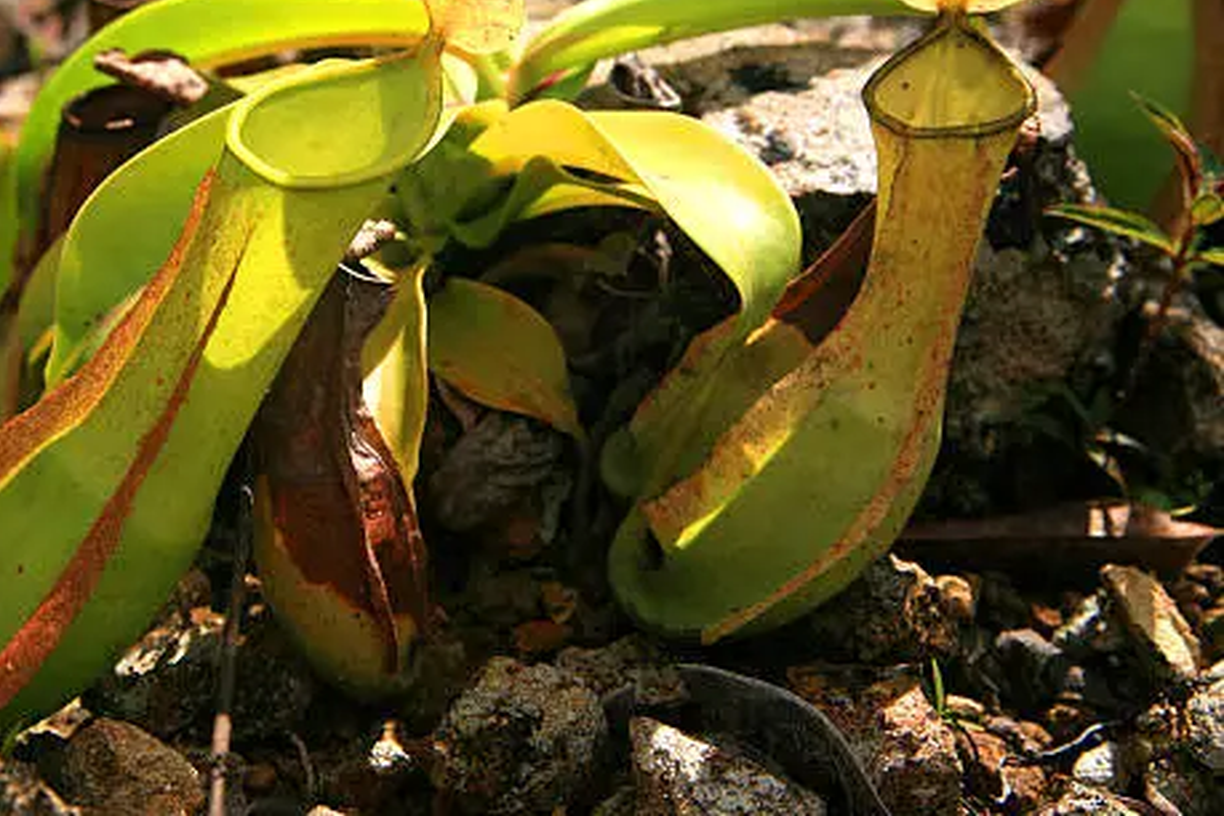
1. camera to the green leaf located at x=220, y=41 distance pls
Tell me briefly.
Maybe 0.468 metres.
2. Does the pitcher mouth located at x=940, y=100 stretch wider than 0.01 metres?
yes
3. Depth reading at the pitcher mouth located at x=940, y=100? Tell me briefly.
The depth is 0.403 metres.
